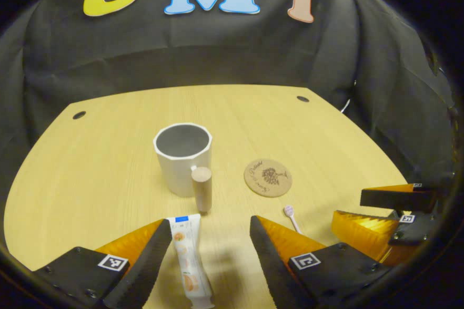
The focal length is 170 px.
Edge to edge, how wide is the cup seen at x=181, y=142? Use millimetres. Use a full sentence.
The real-world width of the cup seen at x=181, y=142 is close to 67 millimetres.
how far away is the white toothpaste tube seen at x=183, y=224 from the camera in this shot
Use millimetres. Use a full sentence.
Measured from the camera, the white toothpaste tube seen at x=183, y=224 is 219 millimetres away.
